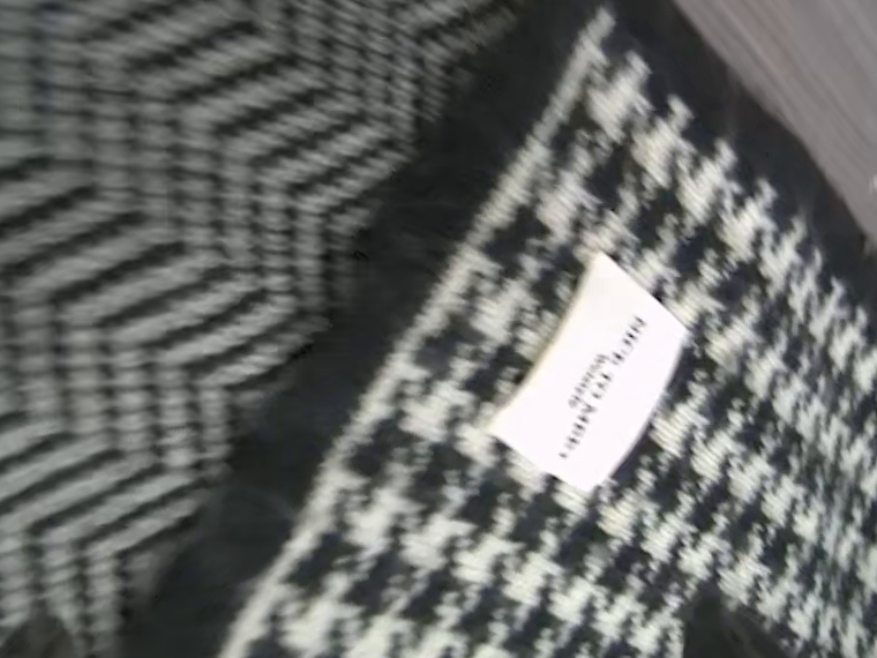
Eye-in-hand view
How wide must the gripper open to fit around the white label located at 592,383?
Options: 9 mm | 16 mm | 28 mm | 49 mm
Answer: 49 mm
